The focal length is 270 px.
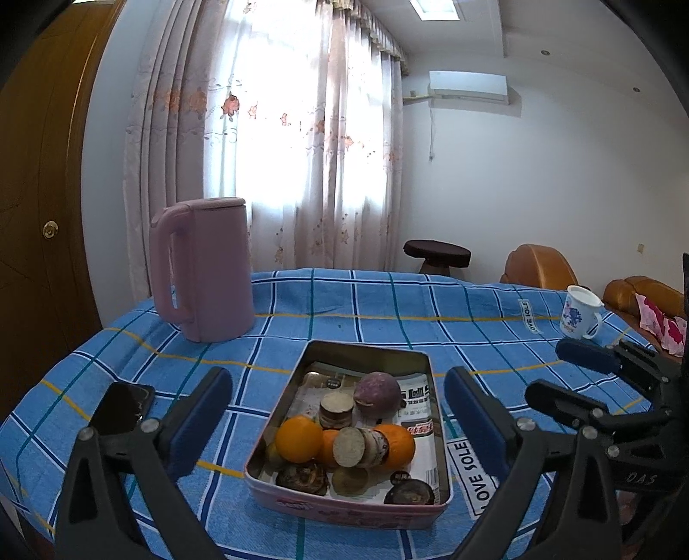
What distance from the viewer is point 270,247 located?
4.176ft

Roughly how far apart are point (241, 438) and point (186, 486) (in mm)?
78

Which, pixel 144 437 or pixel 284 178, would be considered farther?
pixel 284 178

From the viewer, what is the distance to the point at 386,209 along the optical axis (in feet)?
7.45

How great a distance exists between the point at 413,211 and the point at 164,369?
2648 mm

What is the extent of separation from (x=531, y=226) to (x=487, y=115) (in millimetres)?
1173

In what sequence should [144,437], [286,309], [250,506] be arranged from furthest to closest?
[286,309]
[250,506]
[144,437]

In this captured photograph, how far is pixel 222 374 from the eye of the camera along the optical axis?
0.325 ft

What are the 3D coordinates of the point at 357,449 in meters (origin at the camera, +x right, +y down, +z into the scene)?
(0.015, 0.111, 0.166)

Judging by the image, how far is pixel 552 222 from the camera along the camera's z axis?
182.9 cm

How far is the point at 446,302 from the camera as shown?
0.48m

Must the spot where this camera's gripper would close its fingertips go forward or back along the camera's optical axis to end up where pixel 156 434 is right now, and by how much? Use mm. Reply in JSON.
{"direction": "back", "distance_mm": 71}

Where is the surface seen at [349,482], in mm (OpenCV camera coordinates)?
(10, 148, 170)

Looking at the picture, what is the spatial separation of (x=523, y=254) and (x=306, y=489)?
186.3cm

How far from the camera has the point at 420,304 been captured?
484 millimetres

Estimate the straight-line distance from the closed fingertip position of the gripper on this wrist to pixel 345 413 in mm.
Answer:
126

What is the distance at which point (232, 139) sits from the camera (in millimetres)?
873

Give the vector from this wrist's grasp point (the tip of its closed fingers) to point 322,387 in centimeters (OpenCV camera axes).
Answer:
(-1.7, 7.5, 17.0)

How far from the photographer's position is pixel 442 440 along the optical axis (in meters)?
0.19

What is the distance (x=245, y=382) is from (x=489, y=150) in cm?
274.1

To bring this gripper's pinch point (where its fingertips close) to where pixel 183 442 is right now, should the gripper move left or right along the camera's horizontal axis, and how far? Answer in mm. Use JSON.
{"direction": "left", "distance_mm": 49}

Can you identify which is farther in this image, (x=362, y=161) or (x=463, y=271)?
(x=463, y=271)

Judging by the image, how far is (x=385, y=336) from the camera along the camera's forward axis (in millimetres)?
422

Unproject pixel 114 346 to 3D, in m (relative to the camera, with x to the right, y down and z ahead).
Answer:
(-0.325, 0.076, 0.277)

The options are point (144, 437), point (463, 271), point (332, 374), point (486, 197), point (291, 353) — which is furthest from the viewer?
point (463, 271)

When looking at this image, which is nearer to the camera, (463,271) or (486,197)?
(486,197)

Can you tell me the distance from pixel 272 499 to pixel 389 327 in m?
0.34
